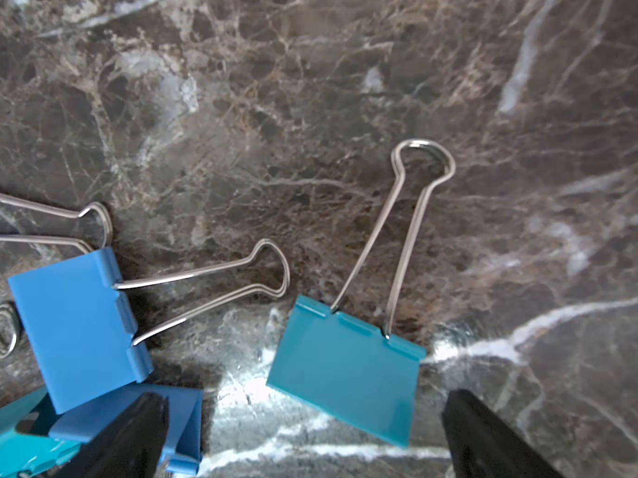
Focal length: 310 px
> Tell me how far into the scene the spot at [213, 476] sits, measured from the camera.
approx. 13.8 cm
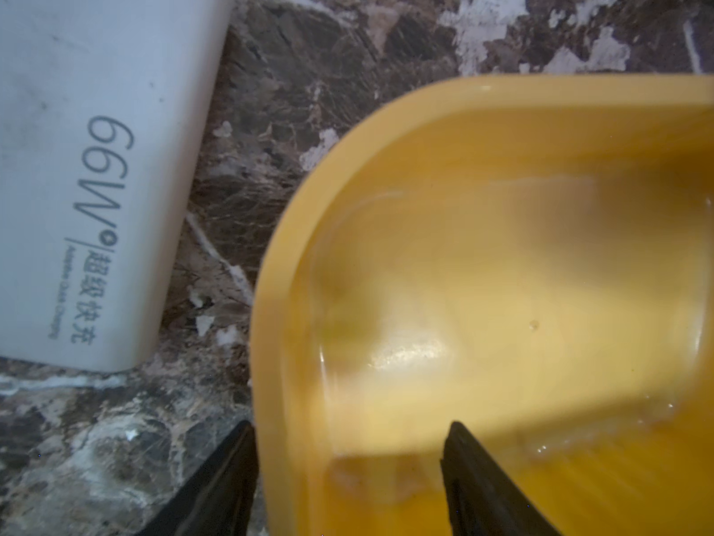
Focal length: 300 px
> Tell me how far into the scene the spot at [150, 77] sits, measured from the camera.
approx. 7.6 cm
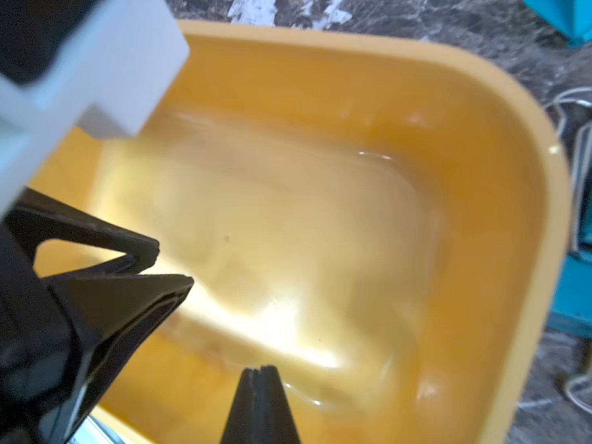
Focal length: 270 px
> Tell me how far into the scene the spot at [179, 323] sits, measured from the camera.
approx. 17.0 cm
